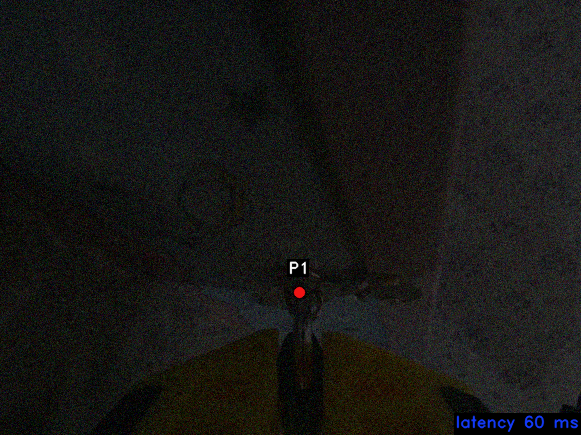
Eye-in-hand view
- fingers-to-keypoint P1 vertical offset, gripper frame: 0.8 in up
